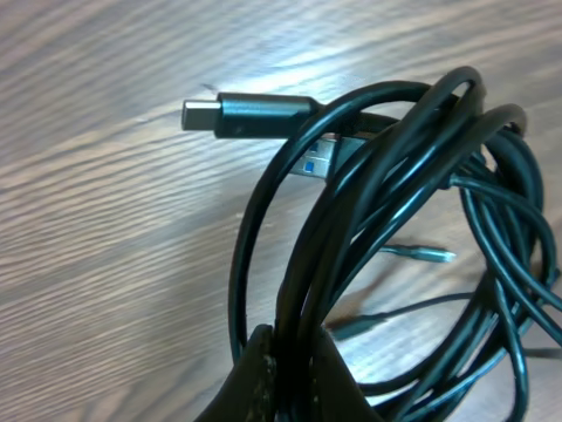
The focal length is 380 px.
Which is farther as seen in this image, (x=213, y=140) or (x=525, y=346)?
(x=525, y=346)

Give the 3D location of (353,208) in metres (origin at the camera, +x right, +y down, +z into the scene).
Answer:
(0.015, -0.001, 0.078)

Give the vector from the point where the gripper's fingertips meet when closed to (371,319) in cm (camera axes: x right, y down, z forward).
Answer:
(6.1, 4.2, 16.9)

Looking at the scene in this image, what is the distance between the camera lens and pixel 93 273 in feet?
0.831

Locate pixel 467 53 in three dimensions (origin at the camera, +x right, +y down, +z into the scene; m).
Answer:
(0.129, -0.109, 0.256)

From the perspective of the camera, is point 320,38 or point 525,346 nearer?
point 320,38

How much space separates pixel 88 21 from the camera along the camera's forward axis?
0.798 ft

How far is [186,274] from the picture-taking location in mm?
256

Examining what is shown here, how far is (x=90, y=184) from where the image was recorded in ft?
0.819

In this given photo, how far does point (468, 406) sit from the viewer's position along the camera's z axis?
0.272 meters

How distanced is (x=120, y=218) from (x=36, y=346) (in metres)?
0.100

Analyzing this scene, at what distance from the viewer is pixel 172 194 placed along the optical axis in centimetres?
25.2

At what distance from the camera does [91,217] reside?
25.1 centimetres

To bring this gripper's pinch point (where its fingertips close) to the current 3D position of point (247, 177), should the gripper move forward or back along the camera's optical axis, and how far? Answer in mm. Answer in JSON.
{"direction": "forward", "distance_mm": 159}

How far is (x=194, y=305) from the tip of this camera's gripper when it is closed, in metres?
0.176

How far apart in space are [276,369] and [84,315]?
0.218 meters

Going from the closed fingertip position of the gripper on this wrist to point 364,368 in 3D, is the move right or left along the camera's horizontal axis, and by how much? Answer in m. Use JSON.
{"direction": "right", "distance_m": 0.056}

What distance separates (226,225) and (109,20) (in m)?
0.149

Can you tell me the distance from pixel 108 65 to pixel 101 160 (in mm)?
60

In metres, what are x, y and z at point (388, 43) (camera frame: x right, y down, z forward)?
(0.073, -0.112, 0.253)

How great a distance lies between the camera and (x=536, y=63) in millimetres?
259

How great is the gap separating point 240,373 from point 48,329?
241 mm

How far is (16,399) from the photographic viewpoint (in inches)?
10.09

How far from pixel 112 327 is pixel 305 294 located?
0.217 metres
